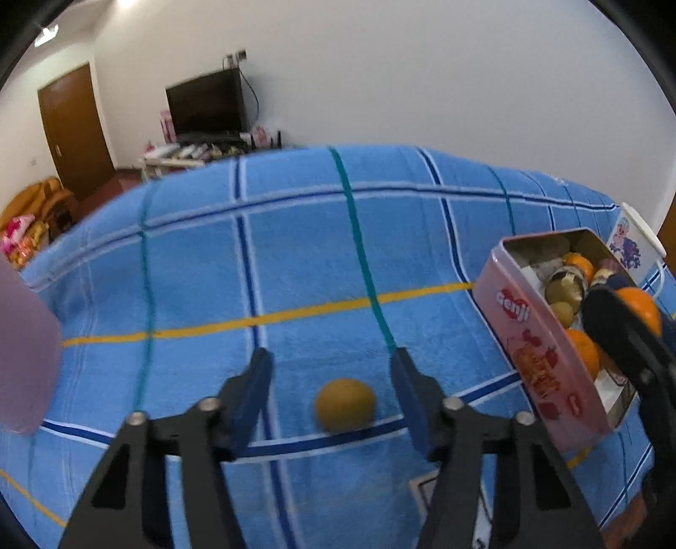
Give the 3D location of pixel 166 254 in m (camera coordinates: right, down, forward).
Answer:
(-0.118, -0.025, 0.158)

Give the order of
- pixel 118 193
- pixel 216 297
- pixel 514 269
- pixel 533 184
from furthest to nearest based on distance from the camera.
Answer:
pixel 118 193 → pixel 533 184 → pixel 216 297 → pixel 514 269

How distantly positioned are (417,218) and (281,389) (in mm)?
152

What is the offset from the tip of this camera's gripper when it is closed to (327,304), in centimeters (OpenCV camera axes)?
(-0.2, -2.5, 3.4)

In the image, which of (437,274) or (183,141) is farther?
(183,141)

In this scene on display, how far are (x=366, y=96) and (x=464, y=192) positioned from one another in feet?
3.721

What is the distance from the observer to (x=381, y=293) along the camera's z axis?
17.0 cm

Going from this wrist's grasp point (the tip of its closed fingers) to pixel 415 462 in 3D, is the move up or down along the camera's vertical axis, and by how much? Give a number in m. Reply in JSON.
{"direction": "down", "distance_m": 0.051}

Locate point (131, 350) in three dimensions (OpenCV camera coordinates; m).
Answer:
(-0.139, 0.043, 0.137)

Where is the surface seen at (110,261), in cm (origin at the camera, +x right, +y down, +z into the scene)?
(-17.7, -2.2, 15.2)

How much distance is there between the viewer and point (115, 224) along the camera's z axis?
0.504 ft

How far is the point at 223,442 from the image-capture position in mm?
61

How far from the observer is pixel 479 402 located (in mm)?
121

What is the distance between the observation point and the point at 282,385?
0.132 metres

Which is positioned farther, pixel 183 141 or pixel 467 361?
pixel 183 141

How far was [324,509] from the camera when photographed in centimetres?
8.8

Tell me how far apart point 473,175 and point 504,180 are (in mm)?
43

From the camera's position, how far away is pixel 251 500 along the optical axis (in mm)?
88

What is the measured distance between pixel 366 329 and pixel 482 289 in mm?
91

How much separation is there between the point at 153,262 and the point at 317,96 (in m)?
1.330

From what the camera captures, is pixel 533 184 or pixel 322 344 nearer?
pixel 322 344

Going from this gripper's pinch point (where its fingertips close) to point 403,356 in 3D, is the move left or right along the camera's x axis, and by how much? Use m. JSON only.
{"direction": "right", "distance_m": 0.031}

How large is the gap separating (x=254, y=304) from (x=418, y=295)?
0.111 meters

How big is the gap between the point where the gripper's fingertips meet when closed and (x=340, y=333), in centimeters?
2.5

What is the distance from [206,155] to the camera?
4.193 ft

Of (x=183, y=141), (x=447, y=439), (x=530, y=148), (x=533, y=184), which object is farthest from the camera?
(x=183, y=141)

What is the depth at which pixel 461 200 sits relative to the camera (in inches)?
7.47
